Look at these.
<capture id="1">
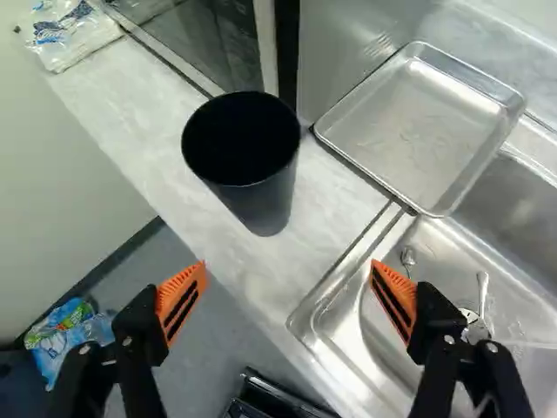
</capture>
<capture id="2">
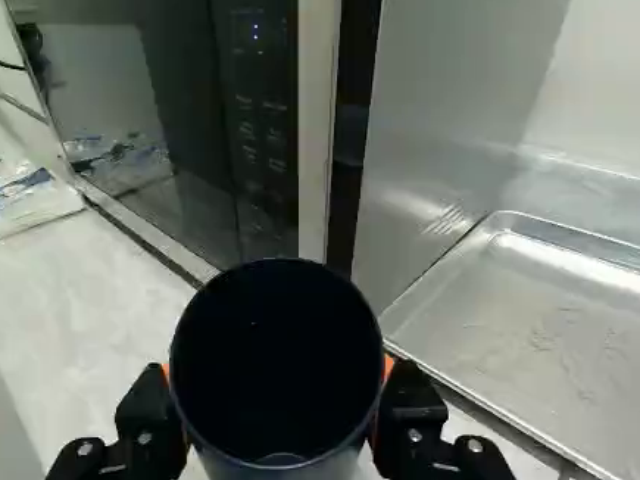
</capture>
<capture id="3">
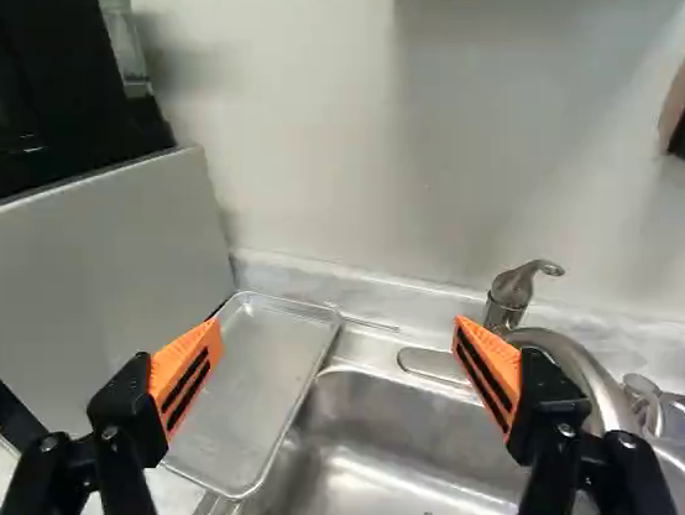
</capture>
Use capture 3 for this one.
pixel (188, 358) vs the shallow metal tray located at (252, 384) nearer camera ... pixel (188, 358)
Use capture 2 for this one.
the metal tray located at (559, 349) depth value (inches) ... 13.4
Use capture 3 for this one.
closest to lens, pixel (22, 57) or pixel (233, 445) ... pixel (22, 57)
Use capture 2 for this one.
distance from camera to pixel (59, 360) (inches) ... 12.2
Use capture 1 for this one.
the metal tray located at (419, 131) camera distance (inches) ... 14.1
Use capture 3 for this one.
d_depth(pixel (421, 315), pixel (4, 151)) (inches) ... 11.1
